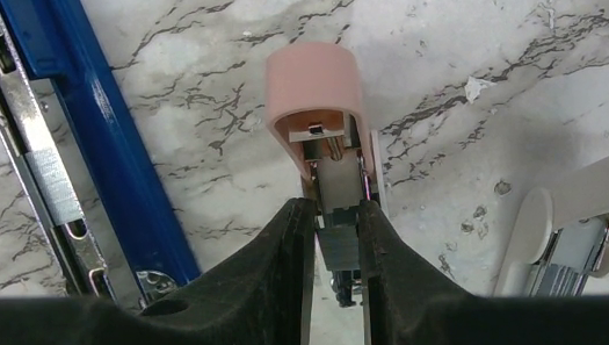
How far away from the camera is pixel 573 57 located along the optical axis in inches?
6.34

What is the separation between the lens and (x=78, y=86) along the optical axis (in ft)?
0.579

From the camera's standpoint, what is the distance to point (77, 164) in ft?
0.537

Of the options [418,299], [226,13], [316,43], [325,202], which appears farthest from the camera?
[226,13]

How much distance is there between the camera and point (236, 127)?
0.182 m

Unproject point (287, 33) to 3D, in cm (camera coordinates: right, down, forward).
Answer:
(-0.6, -4.8, 17.1)

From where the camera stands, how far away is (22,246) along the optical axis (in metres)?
0.203

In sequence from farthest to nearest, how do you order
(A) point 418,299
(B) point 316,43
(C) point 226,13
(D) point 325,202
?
(C) point 226,13, (D) point 325,202, (B) point 316,43, (A) point 418,299

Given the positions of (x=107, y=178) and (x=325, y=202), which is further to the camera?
(x=107, y=178)

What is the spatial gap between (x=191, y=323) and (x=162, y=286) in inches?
5.19

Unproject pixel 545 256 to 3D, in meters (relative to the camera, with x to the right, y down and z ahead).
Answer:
(0.079, 0.027, 0.159)

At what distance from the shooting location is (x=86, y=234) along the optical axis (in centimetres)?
16.3

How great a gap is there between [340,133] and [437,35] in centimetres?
7.3

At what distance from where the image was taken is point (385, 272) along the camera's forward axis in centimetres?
8.9

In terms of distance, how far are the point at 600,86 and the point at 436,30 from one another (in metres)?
0.060

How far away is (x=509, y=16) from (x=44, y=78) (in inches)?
5.91

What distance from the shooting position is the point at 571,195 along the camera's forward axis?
0.469 ft

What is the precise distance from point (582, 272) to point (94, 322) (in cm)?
16.4

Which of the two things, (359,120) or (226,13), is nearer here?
(359,120)

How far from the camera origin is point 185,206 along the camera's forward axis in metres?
0.191

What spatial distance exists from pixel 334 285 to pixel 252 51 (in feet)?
0.275

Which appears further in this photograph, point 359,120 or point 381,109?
point 381,109

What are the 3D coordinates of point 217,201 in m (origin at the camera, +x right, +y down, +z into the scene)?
(-0.031, 0.010, 0.189)
